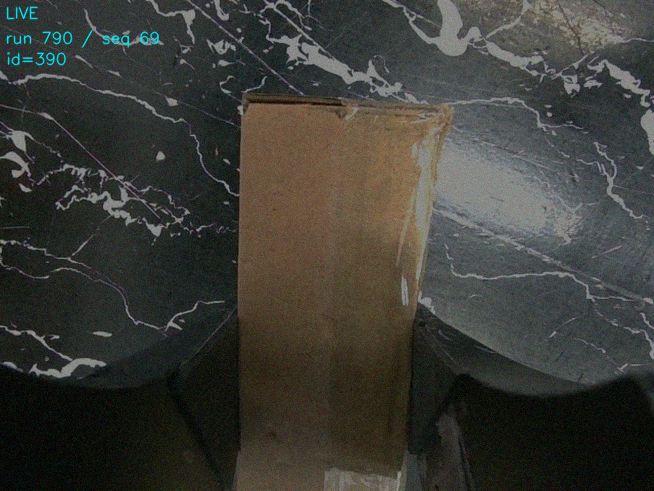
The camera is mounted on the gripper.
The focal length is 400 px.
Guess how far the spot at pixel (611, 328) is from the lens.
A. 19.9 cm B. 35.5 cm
A
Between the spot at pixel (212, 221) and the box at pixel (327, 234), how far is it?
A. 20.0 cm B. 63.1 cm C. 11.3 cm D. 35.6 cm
C
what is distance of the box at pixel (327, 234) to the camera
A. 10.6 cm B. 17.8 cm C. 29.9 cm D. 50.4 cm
A
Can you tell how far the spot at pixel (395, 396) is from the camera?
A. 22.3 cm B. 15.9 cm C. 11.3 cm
C
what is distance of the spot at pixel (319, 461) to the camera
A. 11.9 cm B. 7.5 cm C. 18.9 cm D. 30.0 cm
A
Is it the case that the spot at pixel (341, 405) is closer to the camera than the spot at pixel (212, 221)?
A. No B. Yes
B
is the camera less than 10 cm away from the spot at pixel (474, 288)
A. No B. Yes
A
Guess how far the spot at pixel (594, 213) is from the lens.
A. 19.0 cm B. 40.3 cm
A
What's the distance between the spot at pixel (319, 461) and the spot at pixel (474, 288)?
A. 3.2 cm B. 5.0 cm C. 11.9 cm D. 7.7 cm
C
